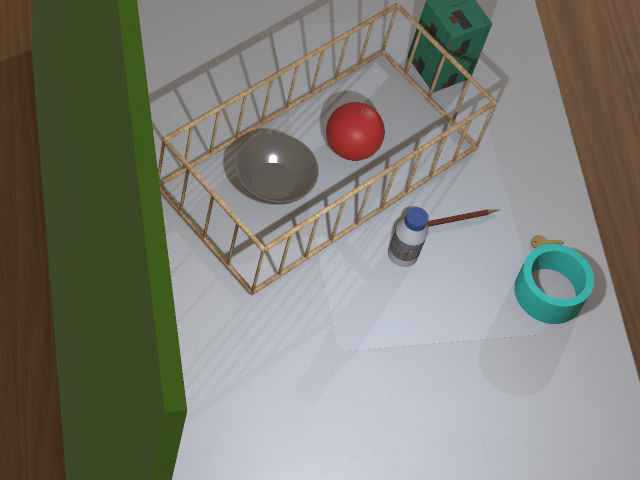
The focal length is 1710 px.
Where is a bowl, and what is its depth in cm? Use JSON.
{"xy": [276, 168], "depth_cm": 235.6}
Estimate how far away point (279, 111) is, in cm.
240.5
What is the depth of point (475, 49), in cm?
243.6
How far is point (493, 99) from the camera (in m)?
2.342
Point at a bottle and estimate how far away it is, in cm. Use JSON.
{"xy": [409, 237], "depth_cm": 225.3}
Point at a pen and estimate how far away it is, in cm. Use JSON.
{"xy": [460, 217], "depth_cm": 236.0}
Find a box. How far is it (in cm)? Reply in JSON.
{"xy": [454, 36], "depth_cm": 237.2}
